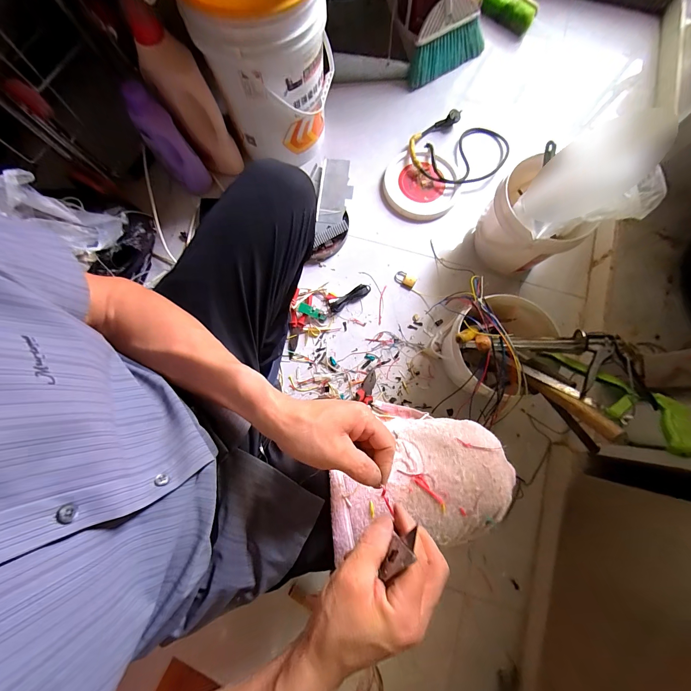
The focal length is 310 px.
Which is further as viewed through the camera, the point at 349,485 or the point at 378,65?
the point at 378,65

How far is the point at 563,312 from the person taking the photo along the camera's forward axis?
33.13 inches

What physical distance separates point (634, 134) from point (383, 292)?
1204 millimetres

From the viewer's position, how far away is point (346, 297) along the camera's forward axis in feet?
2.759

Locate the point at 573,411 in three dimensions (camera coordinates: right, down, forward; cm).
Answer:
(41.0, 11.9, 55.3)

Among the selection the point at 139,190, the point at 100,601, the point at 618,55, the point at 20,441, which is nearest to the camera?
the point at 20,441

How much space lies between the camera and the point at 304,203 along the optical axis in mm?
447

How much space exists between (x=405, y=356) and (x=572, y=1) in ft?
4.784

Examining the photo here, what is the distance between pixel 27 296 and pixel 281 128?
31.89 inches

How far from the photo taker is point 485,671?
65.4cm

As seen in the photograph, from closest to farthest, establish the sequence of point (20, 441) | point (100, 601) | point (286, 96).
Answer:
point (20, 441) → point (100, 601) → point (286, 96)

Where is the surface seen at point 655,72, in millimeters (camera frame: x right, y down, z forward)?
(1056, -931, 1047)

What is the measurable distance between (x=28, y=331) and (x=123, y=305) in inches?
4.69

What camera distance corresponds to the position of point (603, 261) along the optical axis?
2.705 feet

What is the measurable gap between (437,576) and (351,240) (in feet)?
2.634

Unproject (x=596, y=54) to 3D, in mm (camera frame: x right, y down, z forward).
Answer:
(1010, -1171, 1233)

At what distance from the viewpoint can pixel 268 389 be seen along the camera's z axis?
1.003 feet

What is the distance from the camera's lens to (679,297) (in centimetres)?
76.0

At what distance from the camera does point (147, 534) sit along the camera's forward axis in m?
0.251

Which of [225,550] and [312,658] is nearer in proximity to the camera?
[312,658]

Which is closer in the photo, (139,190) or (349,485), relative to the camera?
(349,485)

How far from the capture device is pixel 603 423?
0.508m

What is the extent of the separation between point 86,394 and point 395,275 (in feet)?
2.498
